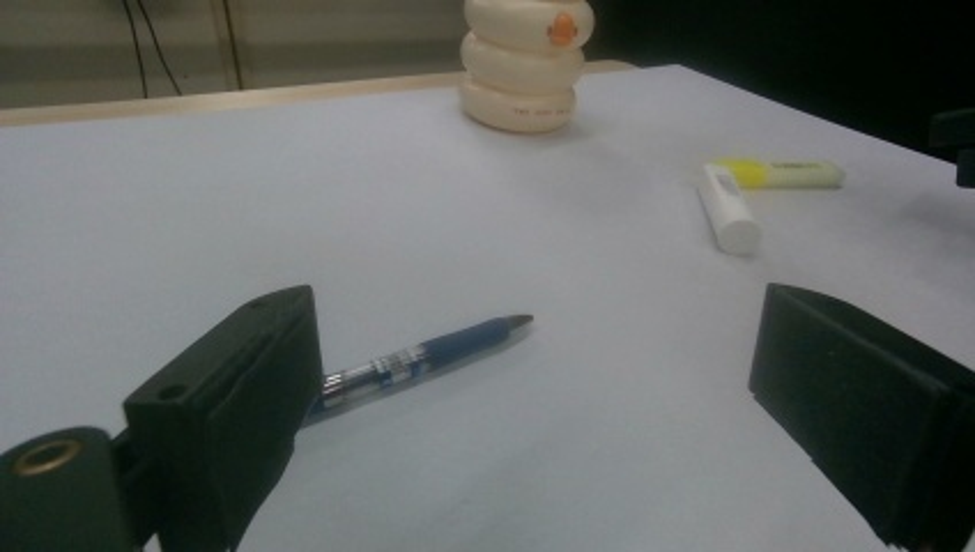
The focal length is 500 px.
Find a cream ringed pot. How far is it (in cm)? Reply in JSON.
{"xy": [525, 60], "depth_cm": 37.5}
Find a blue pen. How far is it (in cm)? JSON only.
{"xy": [431, 355], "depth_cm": 20.2}
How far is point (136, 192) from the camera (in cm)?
28.3
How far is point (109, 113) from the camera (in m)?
0.402
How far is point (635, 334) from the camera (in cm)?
23.8
